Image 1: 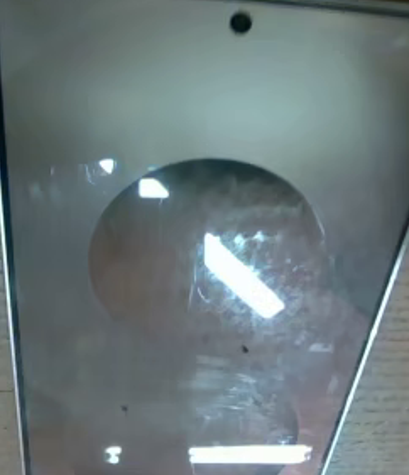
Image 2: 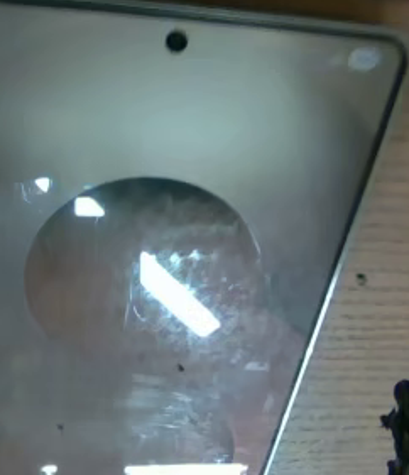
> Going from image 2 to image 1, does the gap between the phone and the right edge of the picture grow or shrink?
shrink
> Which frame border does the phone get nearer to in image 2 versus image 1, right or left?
left
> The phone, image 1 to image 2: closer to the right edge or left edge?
left edge
